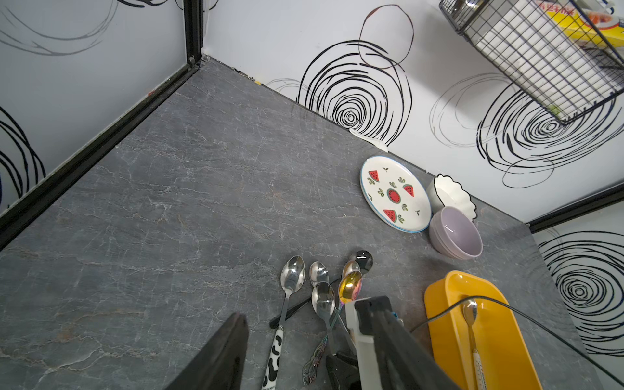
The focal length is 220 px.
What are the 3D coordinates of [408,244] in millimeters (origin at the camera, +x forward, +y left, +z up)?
(486, -220, -98)

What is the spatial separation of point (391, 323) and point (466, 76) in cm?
63.3

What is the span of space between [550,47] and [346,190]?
1.220ft

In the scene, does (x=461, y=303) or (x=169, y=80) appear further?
(x=169, y=80)

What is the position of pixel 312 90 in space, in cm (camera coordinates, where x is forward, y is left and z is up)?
(59.9, -0.7, 27.5)

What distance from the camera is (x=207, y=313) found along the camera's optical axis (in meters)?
0.286

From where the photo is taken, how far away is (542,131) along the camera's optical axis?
0.569 meters

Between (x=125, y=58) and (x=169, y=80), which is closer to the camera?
(x=125, y=58)

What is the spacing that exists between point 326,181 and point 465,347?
39.6cm

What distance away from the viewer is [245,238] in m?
0.355

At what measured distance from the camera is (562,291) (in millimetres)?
665

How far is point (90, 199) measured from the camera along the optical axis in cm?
30.0

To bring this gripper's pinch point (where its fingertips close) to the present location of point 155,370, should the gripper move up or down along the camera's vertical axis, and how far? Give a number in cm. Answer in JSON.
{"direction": "down", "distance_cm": 13.0}

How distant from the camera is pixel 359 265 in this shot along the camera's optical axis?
39.1cm

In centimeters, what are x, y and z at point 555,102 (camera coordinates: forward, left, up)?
(35.4, -40.0, 14.5)

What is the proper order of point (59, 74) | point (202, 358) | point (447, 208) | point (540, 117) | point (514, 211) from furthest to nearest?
point (514, 211) > point (540, 117) > point (447, 208) > point (59, 74) > point (202, 358)

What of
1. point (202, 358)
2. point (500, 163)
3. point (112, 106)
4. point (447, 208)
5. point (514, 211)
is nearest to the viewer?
point (202, 358)

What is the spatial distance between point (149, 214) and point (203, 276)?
0.389 ft

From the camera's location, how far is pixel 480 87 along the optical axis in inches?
20.66

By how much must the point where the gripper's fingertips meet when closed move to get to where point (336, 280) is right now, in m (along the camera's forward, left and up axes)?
(0.282, -0.046, -0.084)

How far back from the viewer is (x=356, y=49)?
1.701ft

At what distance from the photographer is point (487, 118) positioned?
572 millimetres

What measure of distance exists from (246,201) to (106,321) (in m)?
0.222

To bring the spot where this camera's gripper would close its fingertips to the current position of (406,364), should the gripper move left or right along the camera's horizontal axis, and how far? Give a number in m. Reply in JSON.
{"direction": "right", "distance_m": 0.029}

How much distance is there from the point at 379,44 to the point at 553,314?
30.33 inches

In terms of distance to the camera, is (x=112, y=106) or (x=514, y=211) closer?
(x=112, y=106)

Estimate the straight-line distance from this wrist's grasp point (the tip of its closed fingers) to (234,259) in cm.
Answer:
26.6
